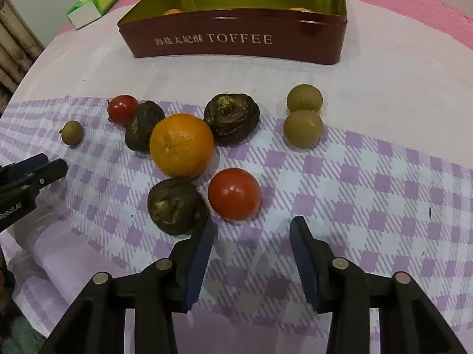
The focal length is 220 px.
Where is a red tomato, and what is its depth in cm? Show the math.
Location: (234, 193)
Opposite edges: (223, 169), (246, 219)
Apparent size = √((246 − 223)² + (219 − 169)²) = 55 px
Real size ≈ 3.0 cm
Depth = focal length × real size ÷ apparent size = 220 × 3.0 ÷ 55 = 12.0 cm
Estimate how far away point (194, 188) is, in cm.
12.7
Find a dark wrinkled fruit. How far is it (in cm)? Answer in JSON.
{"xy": [175, 206], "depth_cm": 11.8}
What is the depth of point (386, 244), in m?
0.115
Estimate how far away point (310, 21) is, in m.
0.139
